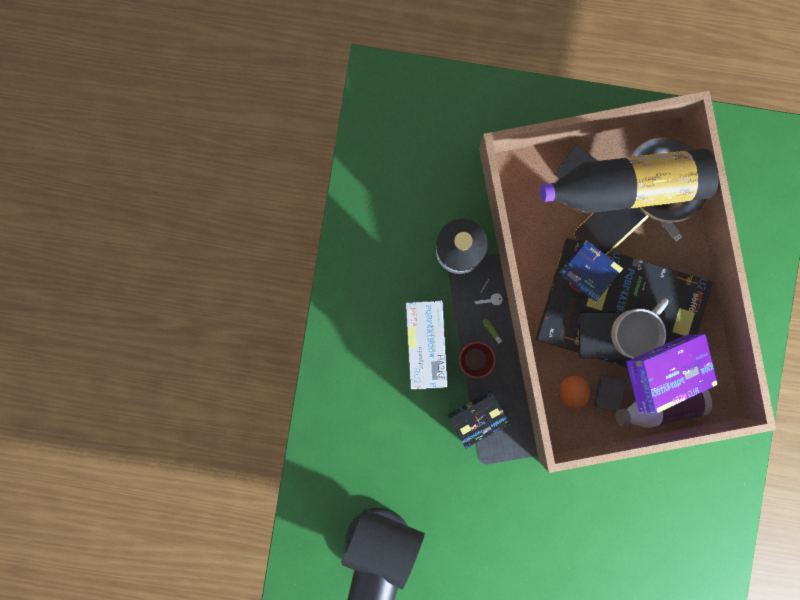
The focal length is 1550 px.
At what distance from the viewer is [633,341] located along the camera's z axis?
9.221ft

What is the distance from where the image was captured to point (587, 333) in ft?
9.261

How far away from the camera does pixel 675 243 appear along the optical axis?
291.0 cm

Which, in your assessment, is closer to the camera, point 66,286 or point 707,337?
point 707,337

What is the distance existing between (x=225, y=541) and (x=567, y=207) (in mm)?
1228

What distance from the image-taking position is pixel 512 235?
2.915 meters

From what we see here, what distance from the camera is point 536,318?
2910mm

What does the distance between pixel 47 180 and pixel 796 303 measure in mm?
1763

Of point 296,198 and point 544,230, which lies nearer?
point 544,230

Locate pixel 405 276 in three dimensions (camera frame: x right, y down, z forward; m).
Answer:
(0.010, -0.044, 2.918)

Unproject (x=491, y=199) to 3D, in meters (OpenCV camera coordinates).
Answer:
(0.167, -0.184, 2.836)

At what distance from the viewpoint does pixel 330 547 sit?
2.907 meters

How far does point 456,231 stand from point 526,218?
0.310 meters

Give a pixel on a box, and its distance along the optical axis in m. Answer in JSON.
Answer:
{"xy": [671, 373], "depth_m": 2.685}

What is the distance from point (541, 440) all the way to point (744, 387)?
0.400m

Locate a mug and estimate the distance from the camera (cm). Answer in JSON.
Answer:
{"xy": [639, 331], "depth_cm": 281.0}

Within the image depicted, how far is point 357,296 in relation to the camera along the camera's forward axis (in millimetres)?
2919

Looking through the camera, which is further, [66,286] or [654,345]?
[66,286]

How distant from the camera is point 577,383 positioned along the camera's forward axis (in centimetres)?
285.1
